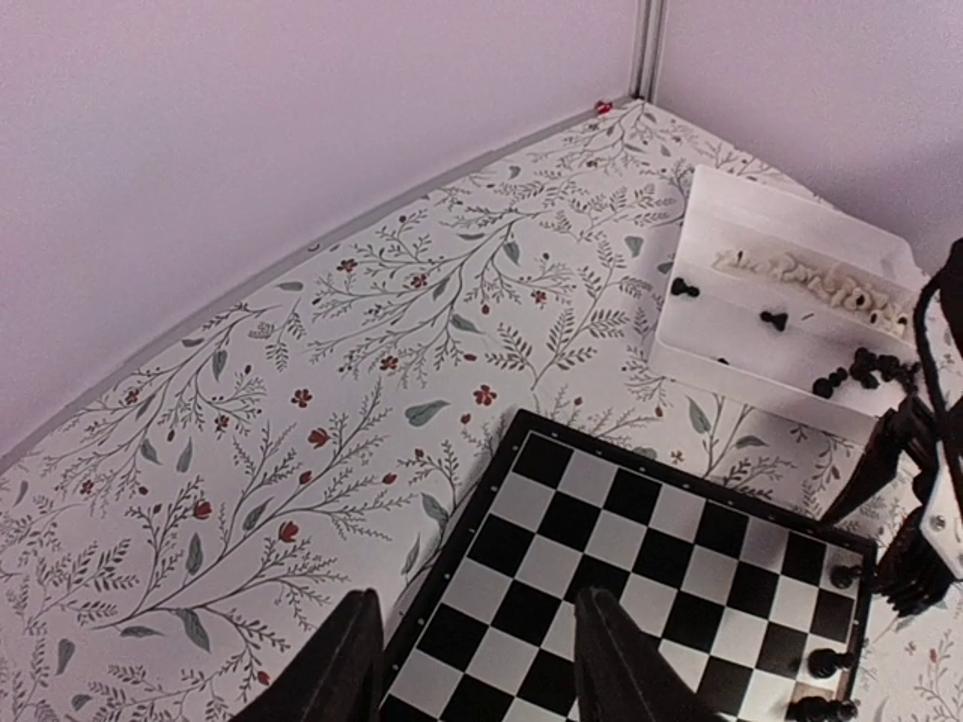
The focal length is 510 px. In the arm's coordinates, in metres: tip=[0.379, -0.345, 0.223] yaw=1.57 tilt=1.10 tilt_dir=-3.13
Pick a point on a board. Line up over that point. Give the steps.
Board: at (719, 572)
Spot straight below the gripper: (491, 663)
Offset right in the image ≈ 0.141 m
Offset up in the image ≈ 0.043 m
Image right, in the arm's axes = (cos(yaw), sin(yaw)) = (cos(1.57), sin(1.57)) = (0.001, 1.000)
Image up, in the arm's axes = (-sin(yaw), cos(yaw)) = (-1.000, 0.001)
Move = offset right · image right + offset up · image up = 0.141 · (0.001, 1.000) + 0.043 · (-1.000, 0.001) = (-0.043, 0.141) m
New position = tip + move = (0.379, -0.345) + (-0.043, 0.141) = (0.336, -0.204) m
Distance to move = √((-0.043)² + 0.141²) = 0.147 m
Already lined up (within 0.02 m)? 0.147 ≥ 0.02, so no
